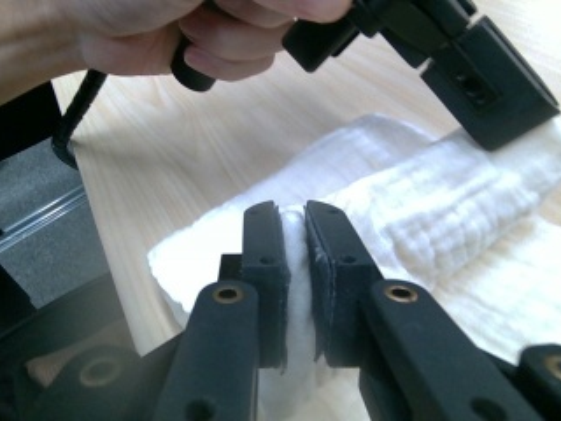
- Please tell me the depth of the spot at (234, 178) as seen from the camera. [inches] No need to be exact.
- Its depth is about 9 inches.
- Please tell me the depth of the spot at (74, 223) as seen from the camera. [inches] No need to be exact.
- Its depth is about 46 inches.
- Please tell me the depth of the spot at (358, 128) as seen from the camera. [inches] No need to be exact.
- Its depth is about 8 inches.
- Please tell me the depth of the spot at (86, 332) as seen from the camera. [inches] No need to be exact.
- Its depth is about 13 inches.
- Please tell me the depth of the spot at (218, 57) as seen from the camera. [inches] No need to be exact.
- Its depth is about 7 inches.
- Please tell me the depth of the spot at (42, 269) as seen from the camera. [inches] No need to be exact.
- Its depth is about 42 inches.
